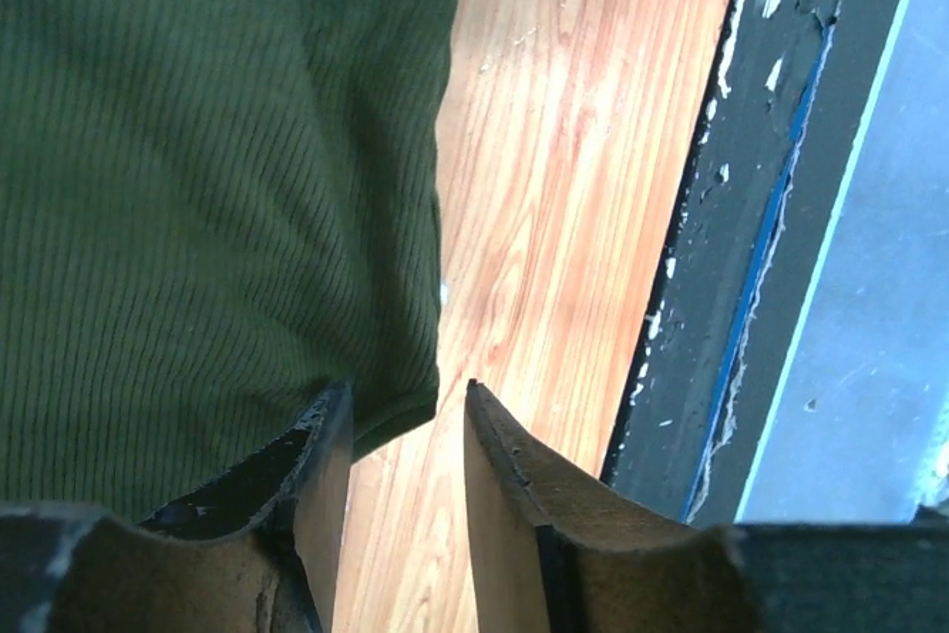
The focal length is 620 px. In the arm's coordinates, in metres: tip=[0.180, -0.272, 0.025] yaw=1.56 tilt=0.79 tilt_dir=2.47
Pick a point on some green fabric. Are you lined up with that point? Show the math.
Green fabric: at (120, 218)
Going straight down, the gripper lands at: (387, 381)
Gap right in the image ≈ -0.057 m
Gap up in the image ≈ 0.044 m
Image right, in the arm's axes = (cos(yaw), sin(yaw)) = (cos(1.56), sin(1.56)) = (0.011, 1.000)
Image up, in the arm's axes = (-sin(yaw), cos(yaw)) = (-1.000, 0.011)
Move = gap right × image right + gap up × image up = -0.057 × (0.011, 1.000) + 0.044 × (-1.000, 0.011) = (-0.045, -0.057) m
Goal = tip + move = (0.180, -0.272) + (-0.045, -0.057) = (0.135, -0.329) m
Length of the move = √((-0.045)² + (-0.057)²) = 0.073 m
Lined up (within 0.02 m)? 0.073 ≥ 0.02, so no
